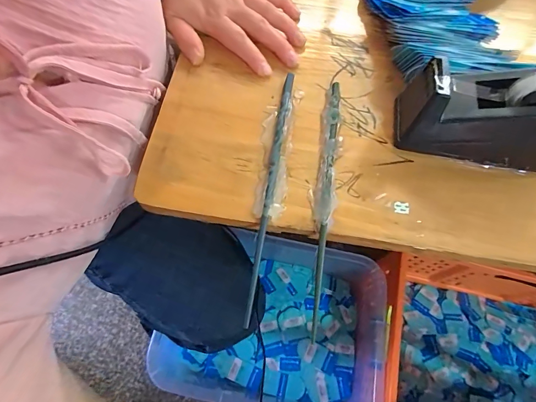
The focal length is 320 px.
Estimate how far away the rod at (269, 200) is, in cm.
27.8
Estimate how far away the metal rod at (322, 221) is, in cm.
27.5
